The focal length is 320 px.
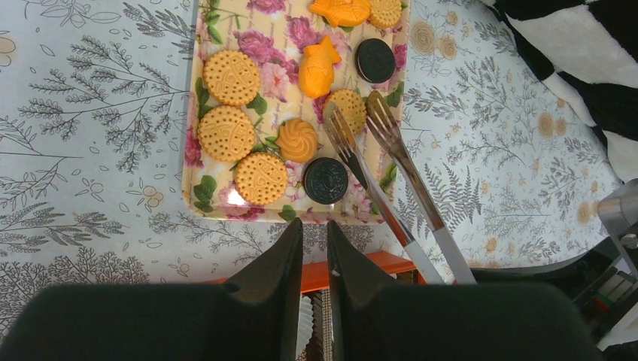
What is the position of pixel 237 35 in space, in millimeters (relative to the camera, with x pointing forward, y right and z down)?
(288, -75, -133)

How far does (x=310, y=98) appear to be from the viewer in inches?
12.54

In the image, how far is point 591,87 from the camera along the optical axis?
444mm

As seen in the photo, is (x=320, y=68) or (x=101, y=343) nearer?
(x=101, y=343)

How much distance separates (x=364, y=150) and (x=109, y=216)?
0.796ft

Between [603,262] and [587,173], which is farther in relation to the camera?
[587,173]

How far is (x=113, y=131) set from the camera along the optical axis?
0.830 feet

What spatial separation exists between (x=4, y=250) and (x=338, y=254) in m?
0.26

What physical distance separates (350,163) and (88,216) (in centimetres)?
22.1

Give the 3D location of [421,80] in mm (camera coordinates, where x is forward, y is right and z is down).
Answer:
(384, 120, -123)

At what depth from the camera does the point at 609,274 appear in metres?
0.17

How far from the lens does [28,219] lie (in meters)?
0.23

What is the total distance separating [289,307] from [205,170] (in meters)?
0.23

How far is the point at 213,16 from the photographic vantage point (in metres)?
0.28

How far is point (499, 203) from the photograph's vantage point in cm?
45.3

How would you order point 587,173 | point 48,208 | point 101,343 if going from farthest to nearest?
point 587,173
point 48,208
point 101,343

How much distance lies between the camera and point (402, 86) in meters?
0.35

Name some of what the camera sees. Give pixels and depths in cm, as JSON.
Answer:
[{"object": "tray", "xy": [192, 113], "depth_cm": 26.3}, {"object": "orange cookie", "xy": [347, 104], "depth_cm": 32.3}]
